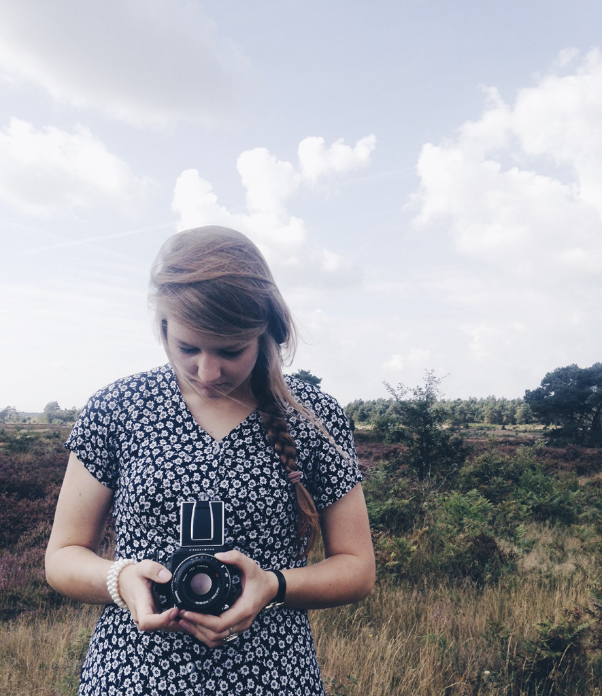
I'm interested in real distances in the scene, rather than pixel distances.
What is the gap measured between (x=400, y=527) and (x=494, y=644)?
4385 millimetres

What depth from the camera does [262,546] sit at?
1.48 meters

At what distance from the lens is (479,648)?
413cm

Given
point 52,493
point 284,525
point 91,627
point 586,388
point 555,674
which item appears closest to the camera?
point 284,525

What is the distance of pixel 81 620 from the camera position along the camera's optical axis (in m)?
4.91

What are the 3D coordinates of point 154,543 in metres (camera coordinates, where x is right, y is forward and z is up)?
(-0.43, 1.45, -0.57)

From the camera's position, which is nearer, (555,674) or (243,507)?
(243,507)

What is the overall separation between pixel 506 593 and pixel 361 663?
2.46m

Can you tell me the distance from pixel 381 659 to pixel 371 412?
40.1 meters

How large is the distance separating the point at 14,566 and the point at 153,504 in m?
6.34

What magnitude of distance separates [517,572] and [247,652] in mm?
5726

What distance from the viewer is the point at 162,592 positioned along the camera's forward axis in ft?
4.34

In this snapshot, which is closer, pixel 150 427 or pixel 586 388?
pixel 150 427

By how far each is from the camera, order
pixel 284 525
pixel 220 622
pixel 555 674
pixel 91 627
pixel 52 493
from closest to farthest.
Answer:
1. pixel 220 622
2. pixel 284 525
3. pixel 555 674
4. pixel 91 627
5. pixel 52 493

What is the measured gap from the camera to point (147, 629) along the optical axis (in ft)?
4.12

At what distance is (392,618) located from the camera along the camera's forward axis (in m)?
4.62

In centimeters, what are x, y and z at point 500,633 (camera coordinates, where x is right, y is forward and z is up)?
(161, 405, -231)

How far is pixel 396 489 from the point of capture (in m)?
10.6

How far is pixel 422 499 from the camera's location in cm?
1037

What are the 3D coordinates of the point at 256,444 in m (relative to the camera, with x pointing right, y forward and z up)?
(-0.14, 1.60, -0.31)

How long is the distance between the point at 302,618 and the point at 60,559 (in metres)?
0.76

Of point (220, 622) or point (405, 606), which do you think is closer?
point (220, 622)

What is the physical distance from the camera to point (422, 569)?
6.21 meters
